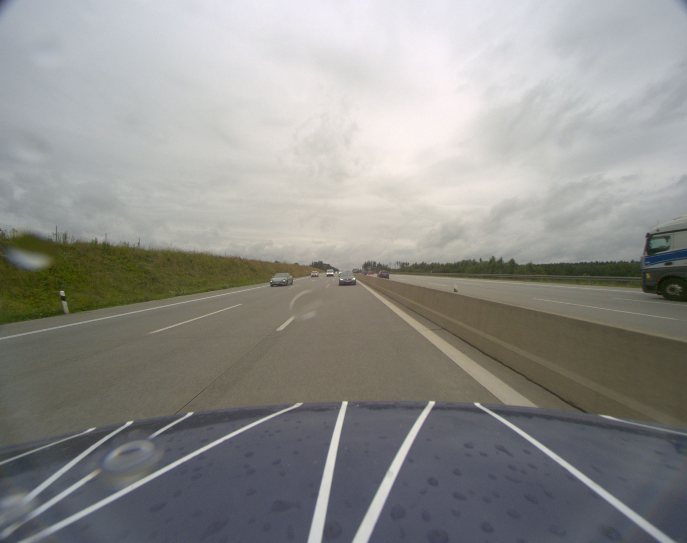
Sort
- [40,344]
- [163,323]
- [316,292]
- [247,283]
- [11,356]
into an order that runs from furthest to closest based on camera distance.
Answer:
[247,283] > [316,292] > [163,323] > [40,344] > [11,356]

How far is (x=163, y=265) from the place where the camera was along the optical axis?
27040 millimetres

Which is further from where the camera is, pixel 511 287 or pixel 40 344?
pixel 511 287

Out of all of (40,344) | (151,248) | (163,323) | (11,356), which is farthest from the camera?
(151,248)

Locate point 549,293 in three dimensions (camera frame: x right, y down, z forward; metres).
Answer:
(13.36, 1.45, 16.56)

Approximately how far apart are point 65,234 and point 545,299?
3347 centimetres

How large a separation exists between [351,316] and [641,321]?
31.3 feet

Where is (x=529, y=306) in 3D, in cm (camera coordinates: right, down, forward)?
(867, 161, 1190)

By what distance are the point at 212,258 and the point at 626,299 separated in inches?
1720

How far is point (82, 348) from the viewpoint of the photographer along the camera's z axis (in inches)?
246

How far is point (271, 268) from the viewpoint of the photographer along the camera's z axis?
63938 millimetres

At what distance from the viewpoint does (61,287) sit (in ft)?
53.3

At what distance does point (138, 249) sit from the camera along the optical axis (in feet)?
86.1

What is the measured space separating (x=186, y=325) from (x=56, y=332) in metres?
3.89

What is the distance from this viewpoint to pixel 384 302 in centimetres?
1270

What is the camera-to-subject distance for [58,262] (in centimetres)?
1748

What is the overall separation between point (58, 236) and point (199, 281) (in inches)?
457

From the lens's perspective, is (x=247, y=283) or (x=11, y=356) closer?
(x=11, y=356)

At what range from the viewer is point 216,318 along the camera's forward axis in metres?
9.85

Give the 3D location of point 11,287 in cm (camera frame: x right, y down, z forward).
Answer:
(-1776, 86, 1393)

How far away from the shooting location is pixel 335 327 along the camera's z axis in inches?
296

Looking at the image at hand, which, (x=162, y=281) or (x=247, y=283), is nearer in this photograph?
(x=162, y=281)

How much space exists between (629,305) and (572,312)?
3.90 metres
